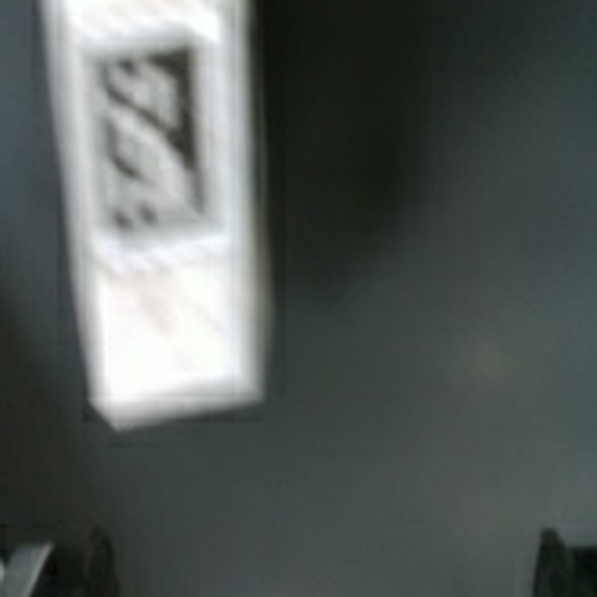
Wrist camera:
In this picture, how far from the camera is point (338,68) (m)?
0.120
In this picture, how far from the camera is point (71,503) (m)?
0.142
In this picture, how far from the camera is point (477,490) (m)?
0.141
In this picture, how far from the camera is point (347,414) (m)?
0.137
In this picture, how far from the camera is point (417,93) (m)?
0.121
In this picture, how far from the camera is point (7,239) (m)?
0.128
